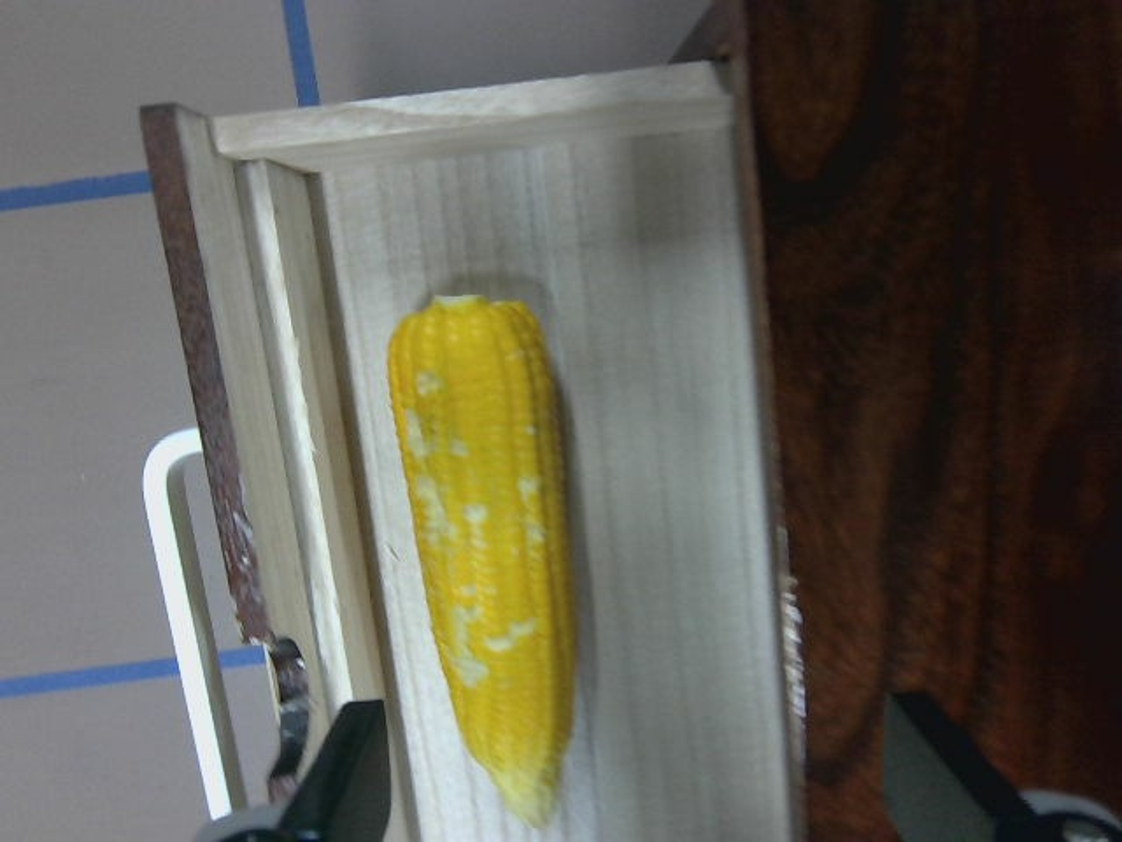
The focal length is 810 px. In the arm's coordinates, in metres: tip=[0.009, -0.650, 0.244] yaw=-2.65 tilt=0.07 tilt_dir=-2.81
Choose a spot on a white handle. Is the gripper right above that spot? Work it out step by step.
White handle: pixel (165, 490)
Spot straight below the gripper: (582, 552)
Error right in the image ≈ -0.123 m
Error up in the image ≈ 0.032 m
Image right, in the arm's axes = (cos(yaw), sin(yaw)) = (cos(-2.65), sin(-2.65)) = (-0.882, -0.472)
Image up, in the arm's axes = (-sin(yaw), cos(yaw)) = (0.472, -0.882)
Move = error right * image right + error up * image up = -0.123 * (-0.882, -0.472) + 0.032 * (0.472, -0.882) = (0.124, 0.030) m
Goal = tip + move = (0.009, -0.650) + (0.124, 0.030) = (0.133, -0.620) m
Length of the move = sqrt(0.124^2 + 0.030^2) = 0.128 m
Lined up (within 0.02 m)? 0.128 >= 0.02, so no
